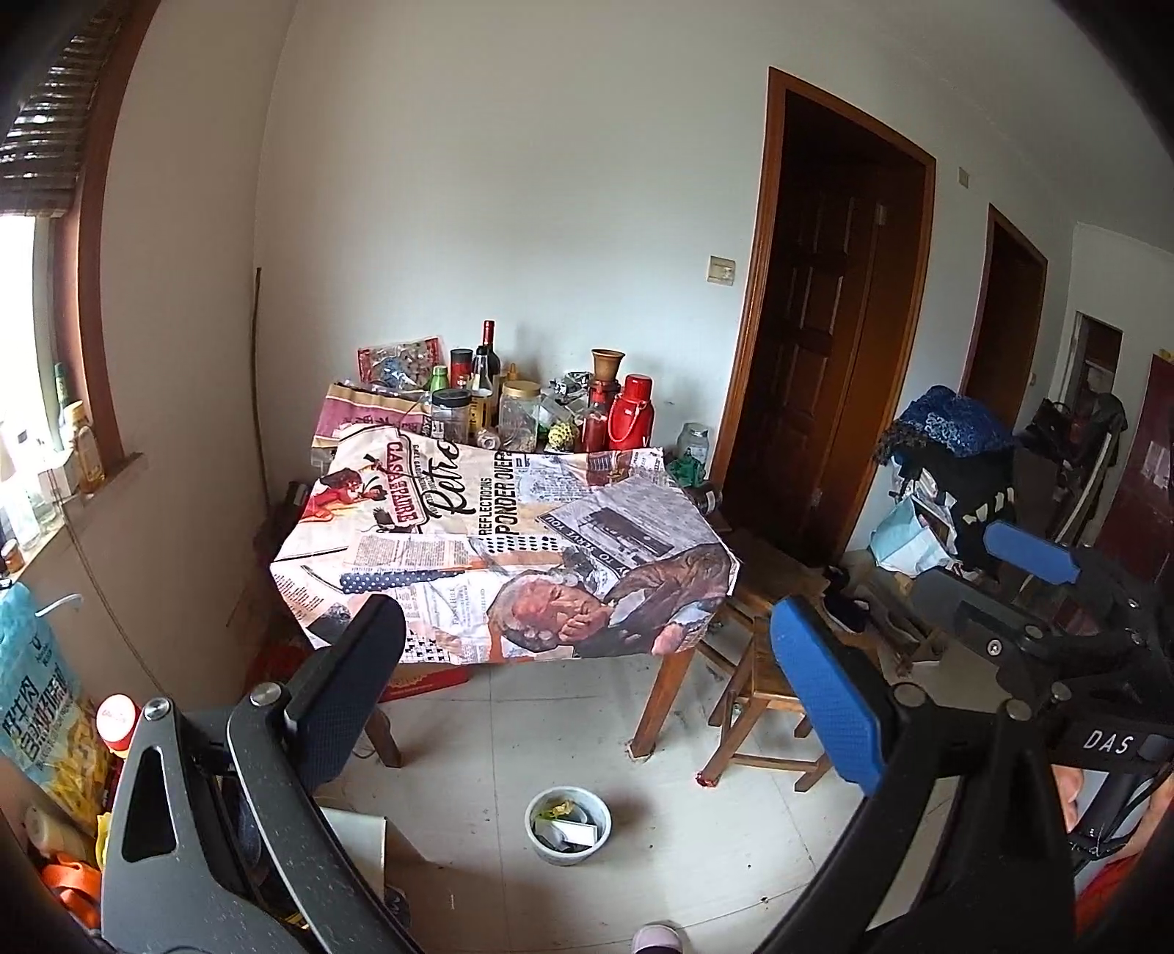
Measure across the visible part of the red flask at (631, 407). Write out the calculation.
Real span ≈ 17.6 cm
Edges: (631, 374), (631, 449)
Apparent span = 449 − 374 = 75 px
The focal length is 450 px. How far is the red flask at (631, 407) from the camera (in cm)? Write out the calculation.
Distance from the camera = focal length × real span ÷ apparent span = 450 × 17.6 ÷ 75 = 105.6 cm
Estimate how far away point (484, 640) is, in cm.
71.0
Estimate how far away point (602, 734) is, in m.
1.147
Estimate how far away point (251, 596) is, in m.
1.070
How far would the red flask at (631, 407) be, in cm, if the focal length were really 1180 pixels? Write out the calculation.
Distance from the camera = focal length × real span ÷ apparent span = 1180 × 17.6 ÷ 75 = 276.9 cm
